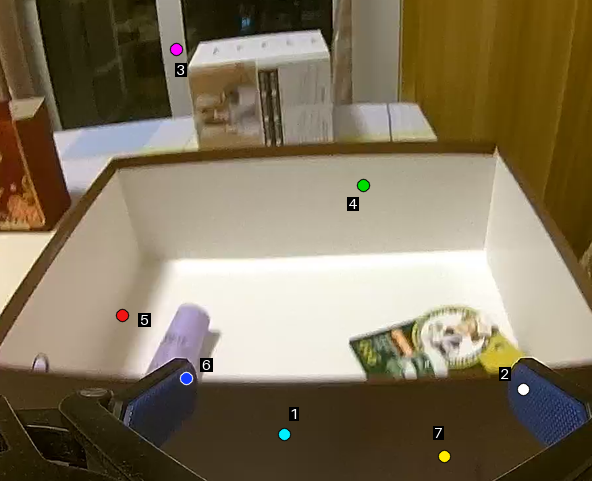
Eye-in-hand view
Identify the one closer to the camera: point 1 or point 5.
Point 1 is nearer the lens.
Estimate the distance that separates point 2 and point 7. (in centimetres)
Approximately 14.3 centimetres.
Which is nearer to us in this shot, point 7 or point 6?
Pretty sure it's point 6.
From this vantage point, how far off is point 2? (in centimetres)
Maybe 11.4 centimetres.
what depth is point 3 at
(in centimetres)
Point 3 sits about 169.9 centimetres away.
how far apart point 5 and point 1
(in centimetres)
About 24.6 centimetres, straight-line.
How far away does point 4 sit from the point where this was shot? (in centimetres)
About 41.9 centimetres.
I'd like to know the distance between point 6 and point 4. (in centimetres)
My estimate is 32.0 centimetres.
